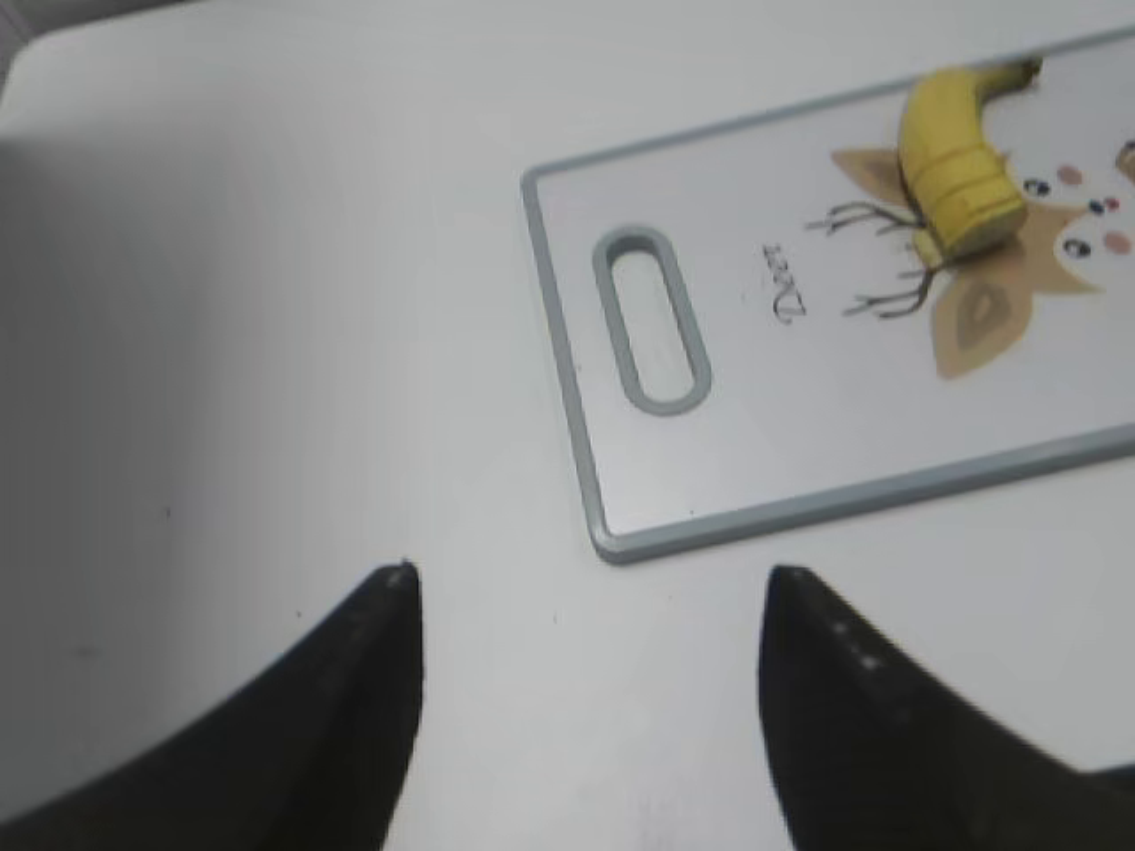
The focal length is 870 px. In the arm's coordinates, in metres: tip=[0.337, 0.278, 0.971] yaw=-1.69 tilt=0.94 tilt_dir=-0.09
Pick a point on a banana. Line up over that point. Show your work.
Banana: at (970, 204)
Where the gripper would land: (596, 837)
Offset right in the image ≈ 0.164 m
Offset up in the image ≈ 0.246 m
Image right, in the arm's axes = (cos(yaw), sin(yaw)) = (cos(-1.69), sin(-1.69)) = (-0.119, -0.993)
Image up, in the arm's axes = (-sin(yaw), cos(yaw)) = (0.993, -0.119)
Move = offset right * image right + offset up * image up = 0.164 * (-0.119, -0.993) + 0.246 * (0.993, -0.119) = (0.225, -0.192) m
Goal = tip + move = (0.337, 0.278) + (0.225, -0.192) = (0.562, 0.086) m
Distance to move = sqrt(0.225^2 + (-0.192)^2) = 0.296 m
Lined up before the move (within 0.02 m)? 0.296 >= 0.02, so no
